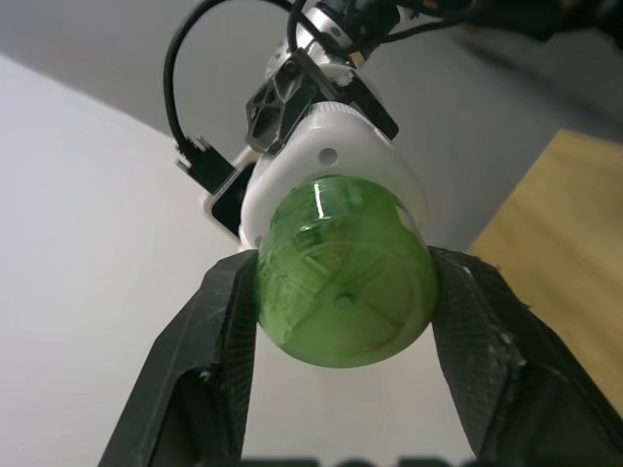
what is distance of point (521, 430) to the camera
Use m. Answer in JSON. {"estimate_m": 0.063}
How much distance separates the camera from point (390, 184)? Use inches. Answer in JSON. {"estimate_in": 4.6}
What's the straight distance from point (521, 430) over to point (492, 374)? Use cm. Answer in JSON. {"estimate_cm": 1.0}
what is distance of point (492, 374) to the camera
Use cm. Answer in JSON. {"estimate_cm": 6.5}
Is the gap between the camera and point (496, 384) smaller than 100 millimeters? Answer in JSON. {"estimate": true}
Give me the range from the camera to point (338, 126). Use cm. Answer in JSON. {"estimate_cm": 11.3}
